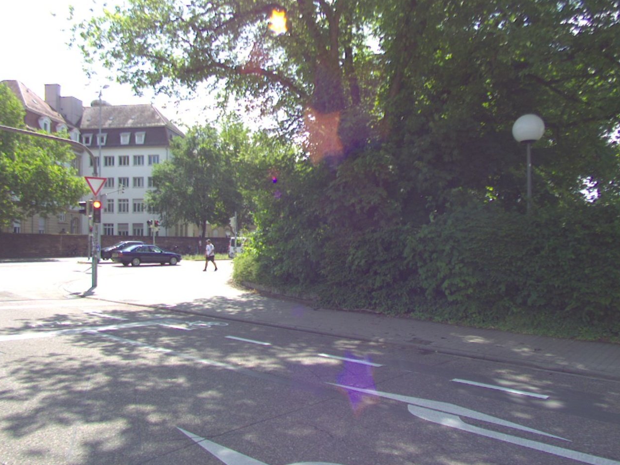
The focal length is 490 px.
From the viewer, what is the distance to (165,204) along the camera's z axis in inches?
2303

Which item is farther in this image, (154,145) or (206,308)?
(154,145)

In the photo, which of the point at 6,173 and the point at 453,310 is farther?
the point at 6,173

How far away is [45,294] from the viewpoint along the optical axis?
15425 mm

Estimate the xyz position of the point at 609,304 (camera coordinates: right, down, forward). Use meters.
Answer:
(4.78, 1.12, 8.14)

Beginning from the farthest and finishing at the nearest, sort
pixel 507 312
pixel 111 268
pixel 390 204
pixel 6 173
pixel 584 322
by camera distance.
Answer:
pixel 6 173 > pixel 111 268 > pixel 390 204 > pixel 507 312 > pixel 584 322

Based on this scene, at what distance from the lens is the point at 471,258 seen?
372 inches

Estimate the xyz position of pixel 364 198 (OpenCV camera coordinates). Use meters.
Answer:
(1.23, -0.75, 11.25)

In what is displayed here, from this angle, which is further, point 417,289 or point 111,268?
point 111,268

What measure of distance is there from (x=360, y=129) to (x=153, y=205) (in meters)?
51.9

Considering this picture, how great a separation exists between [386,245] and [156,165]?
56917 millimetres

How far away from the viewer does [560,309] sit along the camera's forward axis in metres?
8.69

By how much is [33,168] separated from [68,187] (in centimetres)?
396

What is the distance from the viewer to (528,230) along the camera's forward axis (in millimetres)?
8845

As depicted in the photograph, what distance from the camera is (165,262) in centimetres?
3310

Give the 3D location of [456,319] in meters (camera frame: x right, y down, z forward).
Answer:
(2.79, 1.63, 9.57)

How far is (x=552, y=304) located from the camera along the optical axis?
8785mm

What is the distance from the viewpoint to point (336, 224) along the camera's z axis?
11.7 m

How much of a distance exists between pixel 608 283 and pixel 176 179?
69.3m

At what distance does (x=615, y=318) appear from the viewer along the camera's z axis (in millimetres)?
8182

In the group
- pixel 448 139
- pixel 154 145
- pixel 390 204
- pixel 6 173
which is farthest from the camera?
pixel 154 145

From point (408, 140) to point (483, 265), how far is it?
16.2 feet

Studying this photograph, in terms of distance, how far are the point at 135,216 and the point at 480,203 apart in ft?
218
